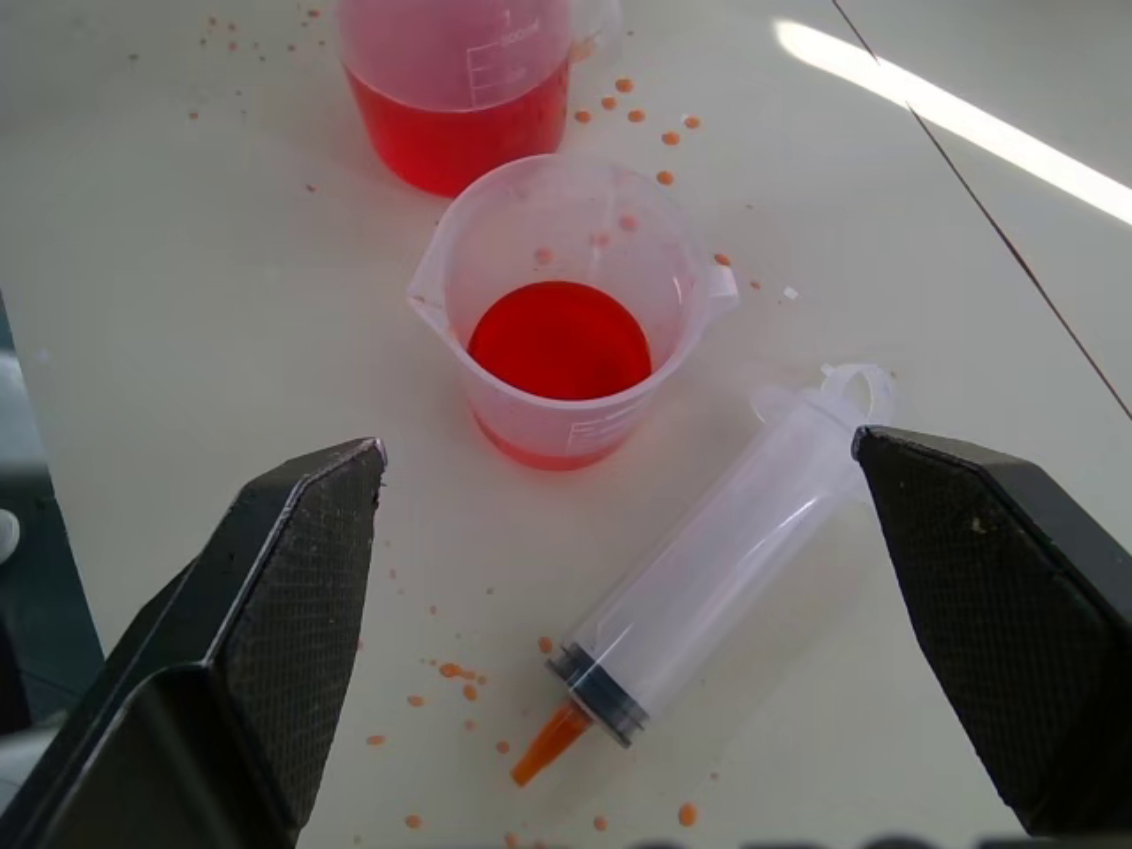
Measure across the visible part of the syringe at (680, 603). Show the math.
True span ≈ 19.3 cm
Endpoints: (556, 758), (873, 366)
Span in the image = sqrt((873 - 556)^2 + (758 - 366)^2) = 504 px
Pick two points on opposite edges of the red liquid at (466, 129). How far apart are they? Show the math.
True span ≈ 7.8 cm
Endpoints: (371, 133), (563, 126)
Span in the image = sqrt((563 - 371)^2 + (133 - 126)^2) = 192 px
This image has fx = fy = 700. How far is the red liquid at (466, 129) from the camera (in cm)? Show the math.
Depth = focal length * true span / span in the image = 700 * 7.8 / 192 = 28.4 cm
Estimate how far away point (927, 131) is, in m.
0.328
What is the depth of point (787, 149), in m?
0.320
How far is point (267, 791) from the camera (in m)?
0.064
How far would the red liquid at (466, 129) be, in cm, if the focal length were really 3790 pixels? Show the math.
Depth = focal length * true span / span in the image = 3790 * 7.8 / 192 = 154.0 cm
